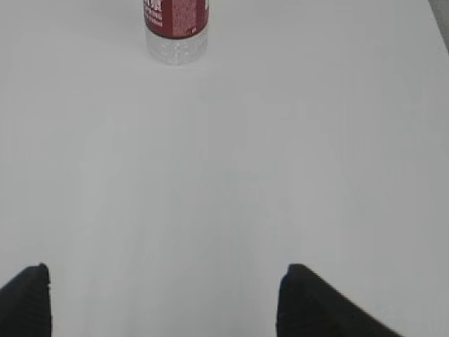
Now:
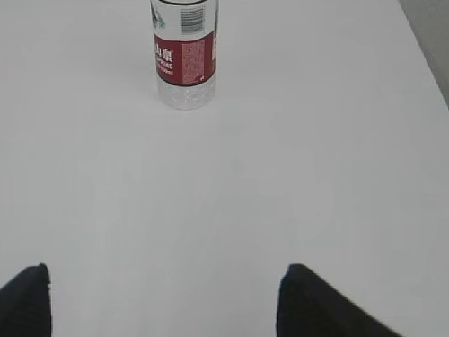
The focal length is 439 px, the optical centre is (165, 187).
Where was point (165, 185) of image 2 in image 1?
[155, 147]
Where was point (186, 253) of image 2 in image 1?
[177, 220]
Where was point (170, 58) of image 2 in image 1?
[159, 7]
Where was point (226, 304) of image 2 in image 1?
[218, 272]
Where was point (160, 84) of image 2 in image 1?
[148, 35]
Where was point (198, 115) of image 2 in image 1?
[189, 70]
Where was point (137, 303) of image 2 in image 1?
[127, 272]
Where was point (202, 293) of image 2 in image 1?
[193, 261]
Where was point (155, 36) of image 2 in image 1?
out of view
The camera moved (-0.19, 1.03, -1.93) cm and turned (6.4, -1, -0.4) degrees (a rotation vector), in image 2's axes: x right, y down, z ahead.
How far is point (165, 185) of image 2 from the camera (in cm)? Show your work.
Match in image 1: (155, 147)
Lens distortion: small
Without the rotation = (155, 147) rotated by (-6.4, 1, 0.4) degrees = (163, 196)
Shift in y = 196 - 185 = 11 px
Pixels from centre = 196 - 187 = 9 px
Depth = (focal length · move down - pixels from centre · move ahead) / shift = (439 · 1.03 - 9 · (-1.93)) / 11 = (452.17 - (-17.37)) / 11 = 469.54 / 11 = 42.7 cm
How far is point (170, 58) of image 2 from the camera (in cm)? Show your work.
Match in image 1: (159, 7)
Lens distortion: small
Without the rotation = (159, 7) rotated by (-6.4, 1, 0.4) degrees = (168, 62)
Shift in y = 62 - 58 = 4 px, too small to triangulate
Estimated depth ≈ 43.7 cm
